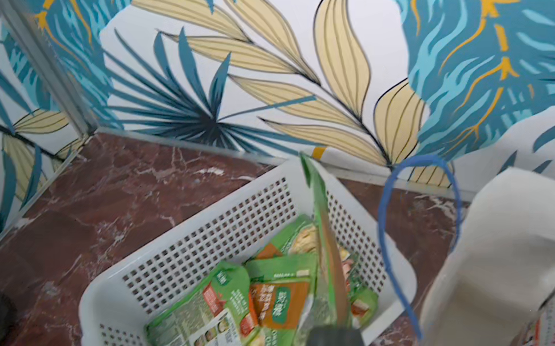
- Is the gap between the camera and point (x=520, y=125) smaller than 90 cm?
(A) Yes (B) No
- (A) Yes
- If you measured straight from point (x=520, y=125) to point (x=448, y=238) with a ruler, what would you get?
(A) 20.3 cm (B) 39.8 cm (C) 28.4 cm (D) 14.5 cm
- (A) 20.3 cm
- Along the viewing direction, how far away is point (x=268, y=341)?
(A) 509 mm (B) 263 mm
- (A) 509 mm
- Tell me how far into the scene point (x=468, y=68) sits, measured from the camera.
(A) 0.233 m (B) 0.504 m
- (B) 0.504 m
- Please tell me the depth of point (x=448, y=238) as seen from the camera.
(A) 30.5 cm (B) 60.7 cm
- (B) 60.7 cm
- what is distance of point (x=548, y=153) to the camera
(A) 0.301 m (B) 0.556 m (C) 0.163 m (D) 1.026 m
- (B) 0.556 m
